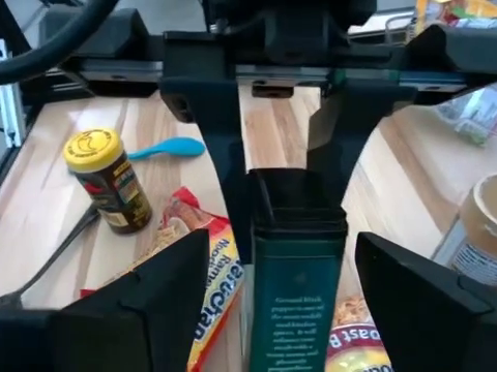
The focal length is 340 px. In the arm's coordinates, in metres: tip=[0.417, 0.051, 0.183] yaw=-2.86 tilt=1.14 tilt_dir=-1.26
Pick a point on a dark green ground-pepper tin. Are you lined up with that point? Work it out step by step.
Dark green ground-pepper tin: pixel (295, 301)
Going straight down, the gripper lands at: (285, 244)
Gap right in the picture ≈ 0.002 m
Gap up in the picture ≈ -0.013 m
Picture right, in the arm's axes = (cos(yaw), sin(yaw)) = (cos(-2.86), sin(-2.86)) = (-0.961, -0.278)
Picture up, in the arm's axes = (-sin(yaw), cos(yaw)) = (0.278, -0.961)
Move = gap right × picture right + gap up × picture up = 0.002 × (-0.961, -0.278) + (-0.013) × (0.278, -0.961) = (-0.006, 0.012) m
Target = tip + move = (0.417, 0.051) + (-0.006, 0.012) = (0.411, 0.063) m
Length of the move = √((-0.006)² + 0.012²) = 0.013 m
Lined up (within 0.02 m)? 0.013 < 0.02, so yes
